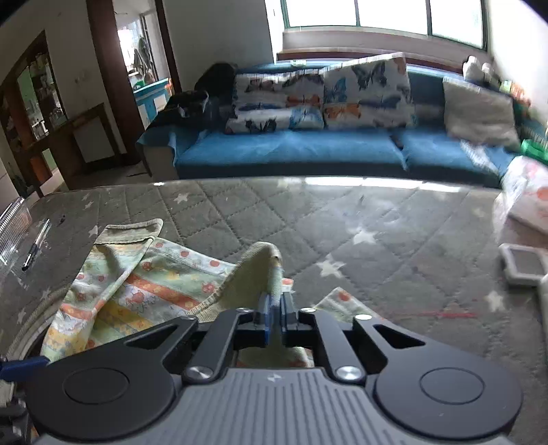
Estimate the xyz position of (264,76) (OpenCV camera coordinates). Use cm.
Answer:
(-6.1, -103.4, 139.8)

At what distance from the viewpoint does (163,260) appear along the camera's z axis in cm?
23.9

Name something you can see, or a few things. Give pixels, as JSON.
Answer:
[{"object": "pink-printed white packet", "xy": [524, 202]}]

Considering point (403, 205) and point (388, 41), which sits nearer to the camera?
point (403, 205)

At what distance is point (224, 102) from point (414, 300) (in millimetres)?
1662

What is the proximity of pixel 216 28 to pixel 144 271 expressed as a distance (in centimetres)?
191.3

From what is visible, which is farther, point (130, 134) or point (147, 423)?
point (130, 134)

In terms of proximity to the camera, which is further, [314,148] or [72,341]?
[314,148]

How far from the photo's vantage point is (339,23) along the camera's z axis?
1.645 meters

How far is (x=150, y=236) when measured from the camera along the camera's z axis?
267mm

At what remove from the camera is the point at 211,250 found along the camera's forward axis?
24.8cm

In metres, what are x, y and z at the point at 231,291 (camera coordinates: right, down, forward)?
(-0.030, 0.038, 0.179)

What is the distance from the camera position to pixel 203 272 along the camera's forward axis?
8.88 inches

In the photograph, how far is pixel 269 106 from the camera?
1.427 m

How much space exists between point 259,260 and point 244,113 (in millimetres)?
1488

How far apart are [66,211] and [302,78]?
144.5cm

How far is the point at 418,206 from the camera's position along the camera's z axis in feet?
0.842

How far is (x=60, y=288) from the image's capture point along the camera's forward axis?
233 mm
